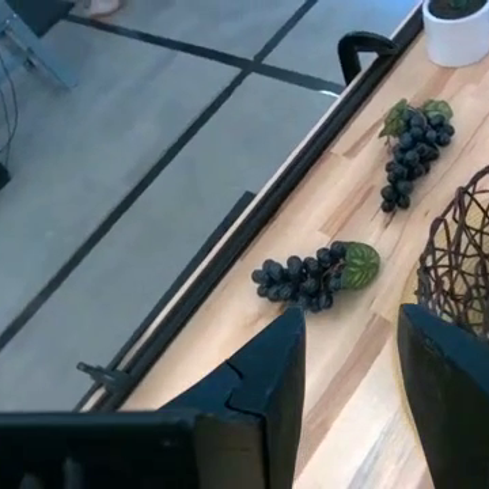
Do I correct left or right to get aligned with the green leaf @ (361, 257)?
From what I can see, right.
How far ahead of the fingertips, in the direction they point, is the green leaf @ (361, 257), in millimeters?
352 mm or so.
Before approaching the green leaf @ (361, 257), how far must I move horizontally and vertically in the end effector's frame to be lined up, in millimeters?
You'd move 45 mm right and 117 mm down.
